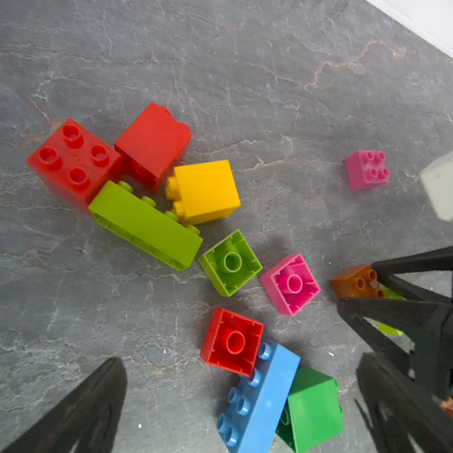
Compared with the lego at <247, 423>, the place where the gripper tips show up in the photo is higher.
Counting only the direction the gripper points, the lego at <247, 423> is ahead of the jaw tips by 0.9 inches.
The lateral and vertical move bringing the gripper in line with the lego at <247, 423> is 0.2 inches right and 3.0 inches down.
